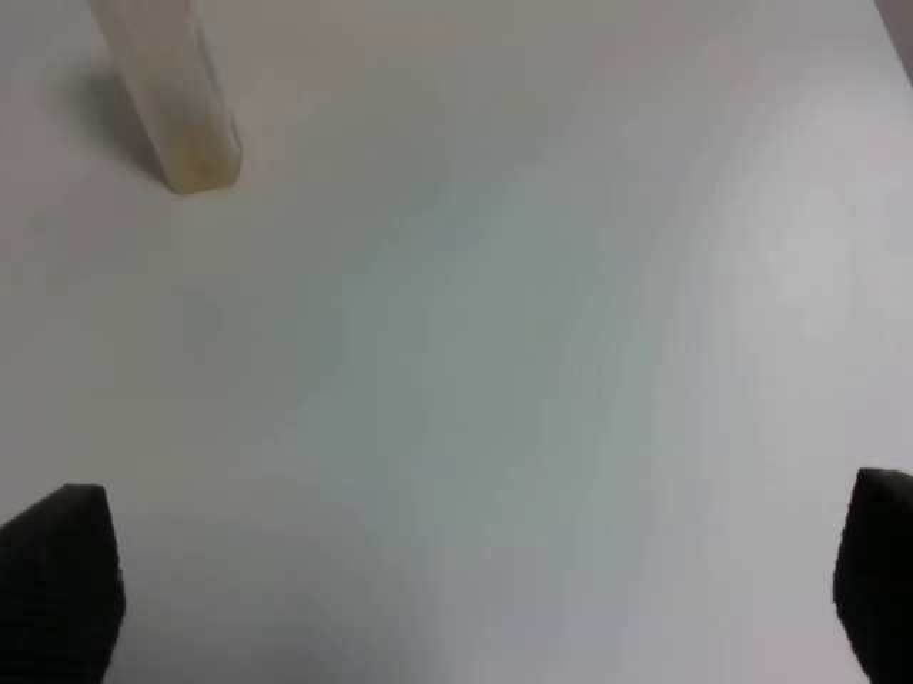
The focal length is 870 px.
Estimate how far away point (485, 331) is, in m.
0.430
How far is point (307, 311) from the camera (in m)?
0.433
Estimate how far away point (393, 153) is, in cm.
49.9
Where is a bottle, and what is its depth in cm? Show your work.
Position in the image: (153, 36)
Edges: (133, 102), (214, 73)
Size in the image = sqrt((214 - 133)^2 + (102 - 73)^2) = 86 px
True size ≈ 4.0 cm
Distance from the camera = focal length * true size / size in the image = 870 * 4.0 / 86 = 40.5 cm
